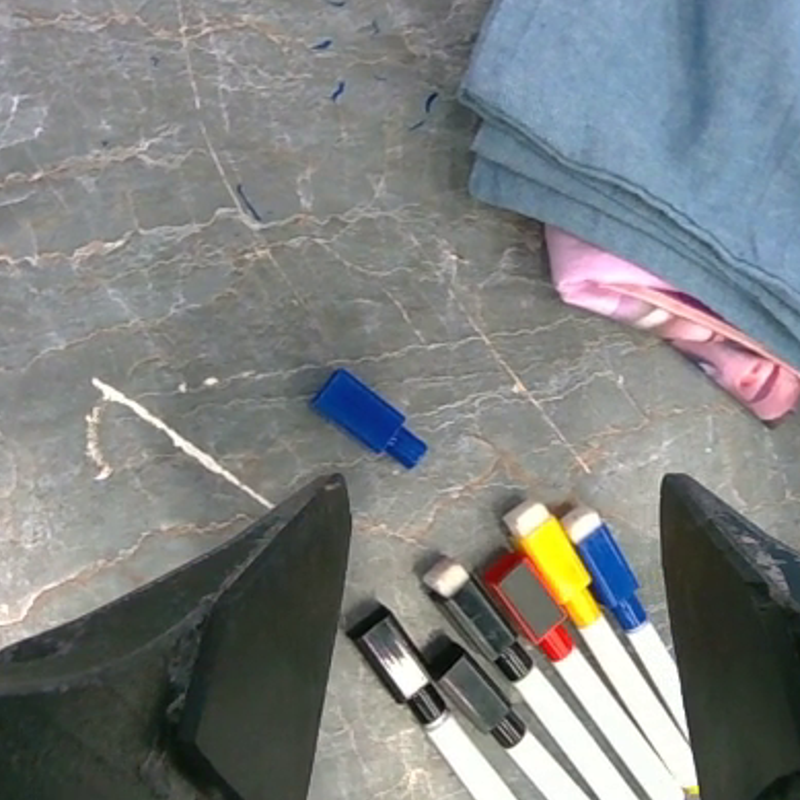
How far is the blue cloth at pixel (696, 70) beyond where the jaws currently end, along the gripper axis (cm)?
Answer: 13.7
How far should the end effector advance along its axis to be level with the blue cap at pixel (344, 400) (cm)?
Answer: 5.5
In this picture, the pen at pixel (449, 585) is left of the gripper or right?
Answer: left
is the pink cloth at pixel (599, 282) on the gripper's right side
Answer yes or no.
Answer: Yes
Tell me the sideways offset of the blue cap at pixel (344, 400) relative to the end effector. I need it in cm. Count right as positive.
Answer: -4.3
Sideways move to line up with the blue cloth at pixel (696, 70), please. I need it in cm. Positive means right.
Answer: +5.6
